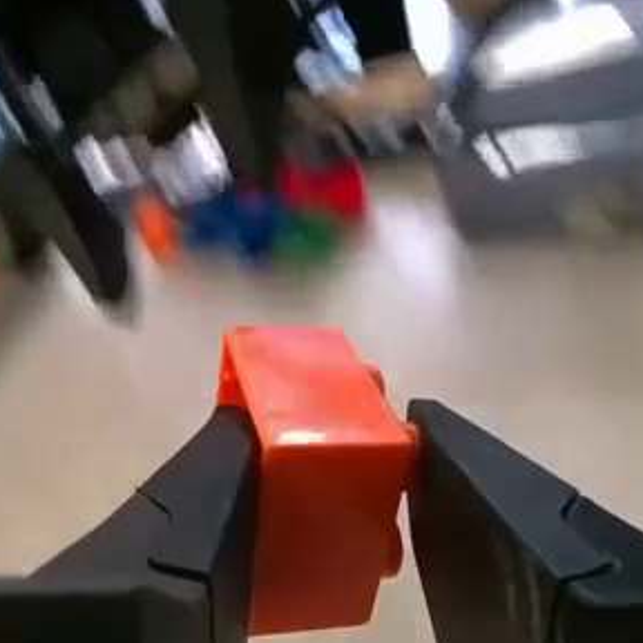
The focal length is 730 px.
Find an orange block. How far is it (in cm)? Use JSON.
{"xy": [309, 454], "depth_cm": 8.5}
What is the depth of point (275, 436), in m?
0.086
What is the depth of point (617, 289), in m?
0.418
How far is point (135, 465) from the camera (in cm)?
42.9
